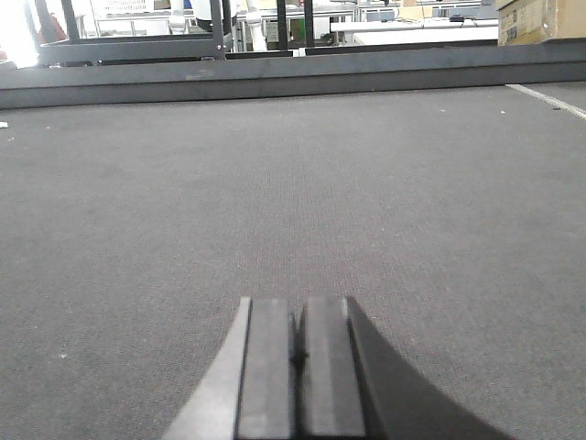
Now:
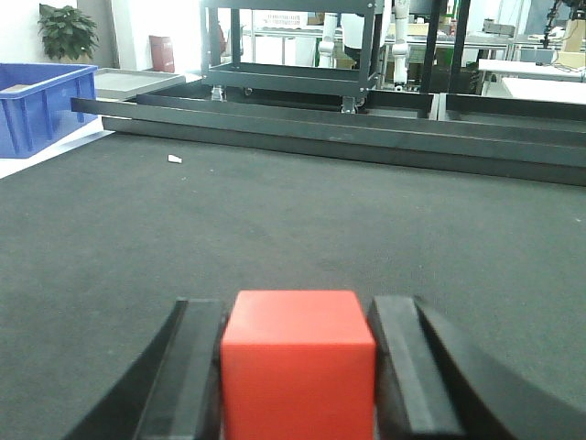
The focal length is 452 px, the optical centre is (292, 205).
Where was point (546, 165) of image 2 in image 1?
[405, 72]
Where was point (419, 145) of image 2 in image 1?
[283, 71]
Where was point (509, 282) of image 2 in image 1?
[391, 163]
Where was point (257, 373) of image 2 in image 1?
out of view
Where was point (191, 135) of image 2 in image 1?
[20, 100]
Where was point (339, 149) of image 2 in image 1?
[199, 90]
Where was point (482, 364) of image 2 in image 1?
on the gripper
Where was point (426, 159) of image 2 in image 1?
[292, 86]
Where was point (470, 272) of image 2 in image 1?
[351, 163]
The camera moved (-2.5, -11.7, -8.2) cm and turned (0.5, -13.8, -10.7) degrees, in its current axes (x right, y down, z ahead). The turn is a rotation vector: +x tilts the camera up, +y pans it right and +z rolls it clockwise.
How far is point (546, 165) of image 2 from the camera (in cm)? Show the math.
Same point in image 1: (405, 72)
Lens distortion: small
Without the rotation = (405, 72) rotated by (-0.5, 13.8, 10.7) degrees = (556, 99)
Parallax in y = 99 − 165 = -66 px
Pixels from centre = 99 − 205 = -106 px
Depth = (focal length × move down − pixels from centre × move ahead) / parallax = (452 × (-11.7) − (-106) × (-8.2)) / (-66) = (-5288.4 − 869.2) / (-66) = -6157.6 / (-66) = 93.3 cm
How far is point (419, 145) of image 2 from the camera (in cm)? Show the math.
Same point in image 1: (283, 71)
Lens distortion: small
Without the rotation = (283, 71) rotated by (-0.5, 13.8, 10.7) degrees = (419, 82)
Parallax in y = 82 − 145 = -63 px
Pixels from centre = 82 − 205 = -123 px
Depth = (focal length × move down − pixels from centre × move ahead) / parallax = (452 × (-11.7) − (-123) × (-8.2)) / (-63) = (-5288.4 − 1008.6) / (-63) = -6297 / (-63) = 100.0 cm
